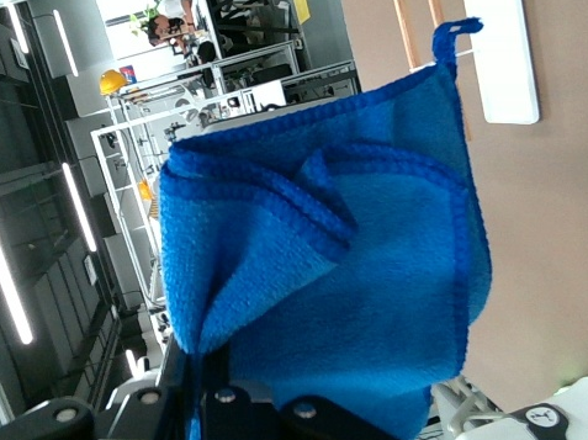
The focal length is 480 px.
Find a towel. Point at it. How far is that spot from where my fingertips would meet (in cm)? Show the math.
Where the fingertips would meet: pixel (199, 358), depth ≈ 16.4 cm
Towel: pixel (324, 247), depth ≈ 13.5 cm
Ahead = object depth − fingertip depth = 13.5 − 16.4 = -2.9 cm
Right of the fingertips ≈ 3.7 cm
Down from the fingertips ≈ -4.2 cm
Total distance = √(ahead² + right² + down²) = √((-2.9)² + 3.7² + (-4.2)²) = 6.3 cm
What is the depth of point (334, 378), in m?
0.15
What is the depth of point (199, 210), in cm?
13.4
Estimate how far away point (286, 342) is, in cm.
15.0
